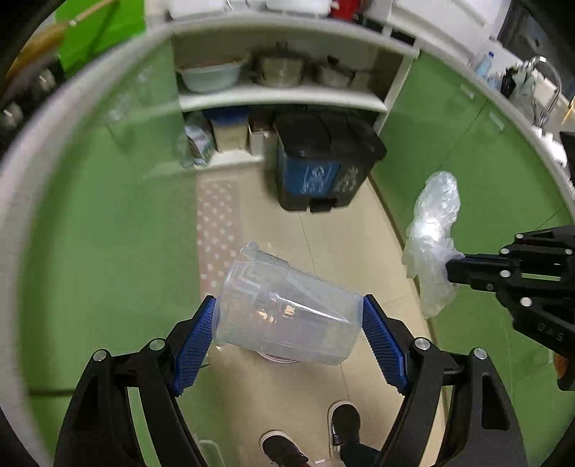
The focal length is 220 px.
camera-to-spot at pixel (x=166, y=116) distance (inches): 18.5
nearer the camera, the spot at pixel (x=410, y=349) or the spot at pixel (x=107, y=227): spot at pixel (x=410, y=349)
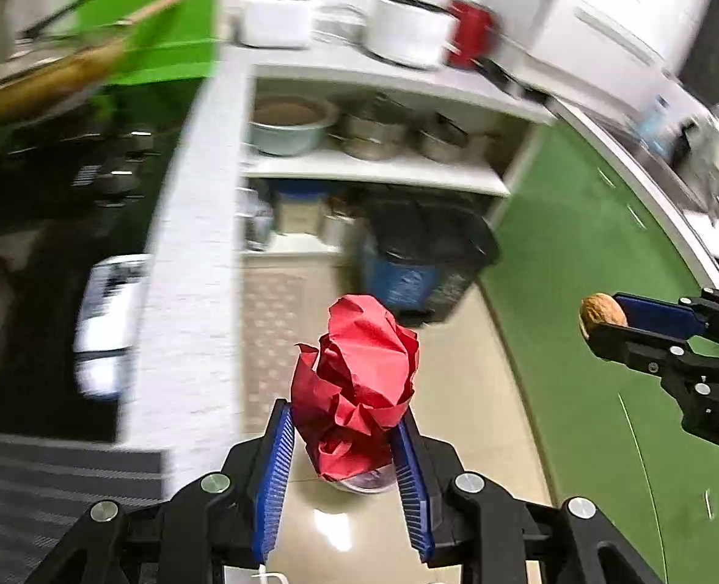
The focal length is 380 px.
camera-to-spot at pixel (x=221, y=436) distance (inches): 9.9
nearer the camera, the spot at pixel (x=346, y=341) or the spot at pixel (x=67, y=245): spot at pixel (x=346, y=341)
